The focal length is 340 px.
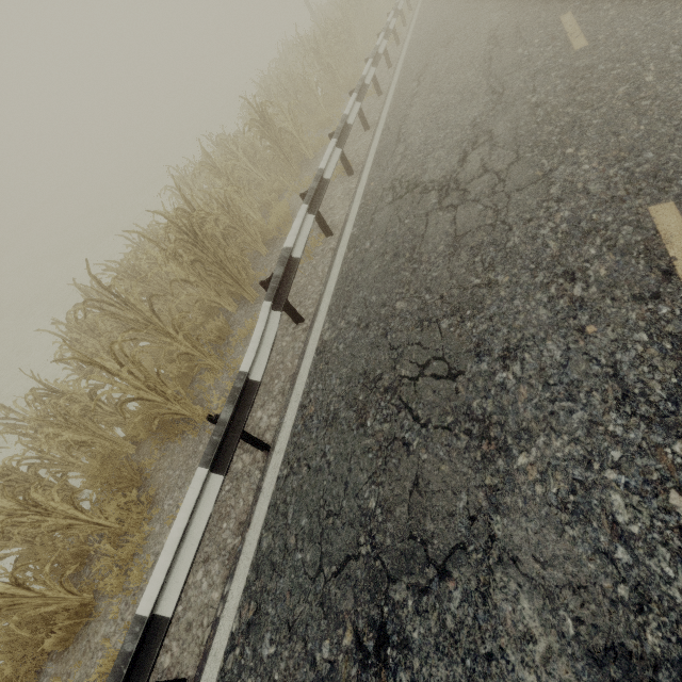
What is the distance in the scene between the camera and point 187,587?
3.46 m

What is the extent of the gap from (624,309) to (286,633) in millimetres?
3634

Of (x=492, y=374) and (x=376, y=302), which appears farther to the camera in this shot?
(x=376, y=302)

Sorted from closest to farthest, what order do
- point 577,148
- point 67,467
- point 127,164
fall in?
point 577,148
point 67,467
point 127,164

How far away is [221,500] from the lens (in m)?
3.90

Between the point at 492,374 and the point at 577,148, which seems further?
the point at 577,148

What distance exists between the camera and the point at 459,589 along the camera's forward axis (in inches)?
86.6

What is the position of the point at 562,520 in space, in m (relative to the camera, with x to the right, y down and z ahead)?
(1.39, 1.13, 2.14)

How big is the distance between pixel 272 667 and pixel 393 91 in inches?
429

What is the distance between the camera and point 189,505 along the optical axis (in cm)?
278

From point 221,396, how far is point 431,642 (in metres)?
3.68

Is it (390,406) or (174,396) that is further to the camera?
(174,396)

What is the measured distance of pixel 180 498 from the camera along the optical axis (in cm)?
422

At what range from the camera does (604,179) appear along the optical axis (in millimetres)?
3557

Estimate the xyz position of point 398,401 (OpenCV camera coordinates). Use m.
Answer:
(0.55, 0.58, 3.26)

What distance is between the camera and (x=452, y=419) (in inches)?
113

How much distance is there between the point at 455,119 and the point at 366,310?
14.0ft

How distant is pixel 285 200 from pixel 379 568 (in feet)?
22.1

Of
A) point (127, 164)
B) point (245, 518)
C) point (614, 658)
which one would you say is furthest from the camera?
point (127, 164)

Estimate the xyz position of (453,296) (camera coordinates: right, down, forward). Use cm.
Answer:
(121, -47, 366)

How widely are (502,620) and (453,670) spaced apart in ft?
1.34

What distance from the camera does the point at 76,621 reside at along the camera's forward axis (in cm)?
365

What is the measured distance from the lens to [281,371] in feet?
15.3
